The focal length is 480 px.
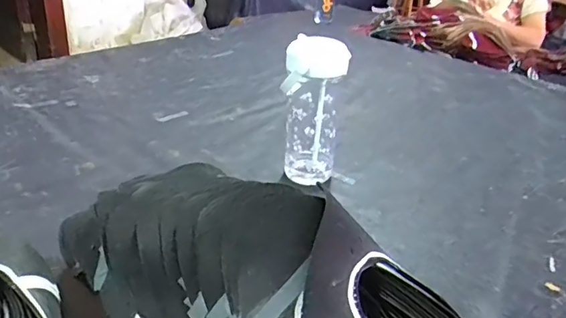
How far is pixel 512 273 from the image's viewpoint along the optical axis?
1.919 ft

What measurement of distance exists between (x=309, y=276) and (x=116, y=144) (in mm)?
540

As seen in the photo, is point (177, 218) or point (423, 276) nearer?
point (177, 218)

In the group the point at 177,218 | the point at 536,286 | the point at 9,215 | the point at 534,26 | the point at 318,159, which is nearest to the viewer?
the point at 177,218

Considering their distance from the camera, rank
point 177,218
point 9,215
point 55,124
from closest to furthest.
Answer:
point 177,218, point 9,215, point 55,124

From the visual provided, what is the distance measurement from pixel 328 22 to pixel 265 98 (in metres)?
0.881

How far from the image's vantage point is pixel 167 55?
1.288 metres

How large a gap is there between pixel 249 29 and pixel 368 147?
2.757 ft

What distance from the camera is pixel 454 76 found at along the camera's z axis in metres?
1.215

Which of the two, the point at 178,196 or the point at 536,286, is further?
the point at 536,286

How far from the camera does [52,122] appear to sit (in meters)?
0.872

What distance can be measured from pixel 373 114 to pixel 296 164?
13.96 inches

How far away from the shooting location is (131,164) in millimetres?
769

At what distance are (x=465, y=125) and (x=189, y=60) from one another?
2.308 feet

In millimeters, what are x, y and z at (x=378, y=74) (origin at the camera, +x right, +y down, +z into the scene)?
(243, -215, 1212)

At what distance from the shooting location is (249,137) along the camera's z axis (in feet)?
2.909

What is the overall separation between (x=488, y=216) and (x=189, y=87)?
711 mm

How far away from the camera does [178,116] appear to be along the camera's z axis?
93.4 cm

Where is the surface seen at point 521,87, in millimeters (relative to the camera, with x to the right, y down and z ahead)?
(569, -172, 1137)

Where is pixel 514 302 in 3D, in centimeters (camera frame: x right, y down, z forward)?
(26.0, 16.2, 53.4)

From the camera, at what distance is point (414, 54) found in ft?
4.519

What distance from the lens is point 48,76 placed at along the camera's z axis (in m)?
1.066
